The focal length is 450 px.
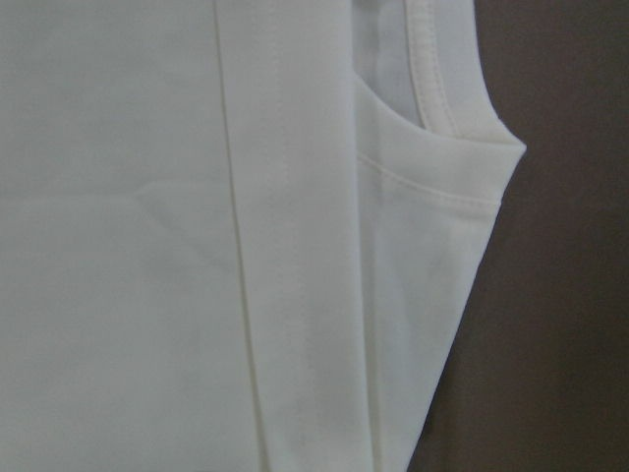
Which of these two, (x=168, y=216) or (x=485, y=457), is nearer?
(x=168, y=216)

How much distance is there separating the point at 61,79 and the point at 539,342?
0.20m

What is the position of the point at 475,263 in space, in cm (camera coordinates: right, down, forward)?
(5.9, 1.1, 16.8)

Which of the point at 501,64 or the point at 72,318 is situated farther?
the point at 501,64

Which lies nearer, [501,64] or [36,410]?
[36,410]

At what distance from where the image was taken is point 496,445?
0.18 meters

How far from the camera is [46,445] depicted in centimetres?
14.8

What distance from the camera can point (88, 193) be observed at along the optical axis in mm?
151

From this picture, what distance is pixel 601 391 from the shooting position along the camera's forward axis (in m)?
0.18

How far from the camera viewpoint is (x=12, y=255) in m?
0.15

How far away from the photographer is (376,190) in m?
0.16

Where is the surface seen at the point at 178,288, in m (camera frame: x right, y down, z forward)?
(-0.047, 0.018, 0.155)

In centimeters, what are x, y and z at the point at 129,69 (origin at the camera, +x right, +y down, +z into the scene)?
(-6.2, -5.5, 15.1)

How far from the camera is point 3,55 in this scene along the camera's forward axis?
0.15m

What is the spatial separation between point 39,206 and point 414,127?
0.13 m

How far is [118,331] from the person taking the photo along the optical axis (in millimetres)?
152

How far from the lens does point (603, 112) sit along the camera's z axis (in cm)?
17.9

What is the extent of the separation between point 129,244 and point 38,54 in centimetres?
6.8

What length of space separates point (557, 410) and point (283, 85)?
0.16 meters

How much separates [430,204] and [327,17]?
0.07 m

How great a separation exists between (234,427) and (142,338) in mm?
44
